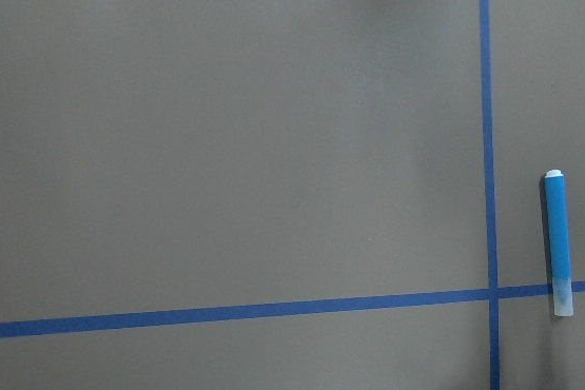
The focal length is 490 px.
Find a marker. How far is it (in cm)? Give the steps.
Position in the image: (556, 192)
Endpoints: (554, 170), (564, 315)
Size in pixels = √((564 - 554)² + (315 - 170)²) = 145 px
True size ≈ 13.2 cm
Depth = focal length × true size / size in pixels = 490 × 13.2 / 145 = 44.6 cm
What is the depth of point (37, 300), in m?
0.321
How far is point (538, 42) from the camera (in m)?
0.442
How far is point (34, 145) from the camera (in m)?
0.319
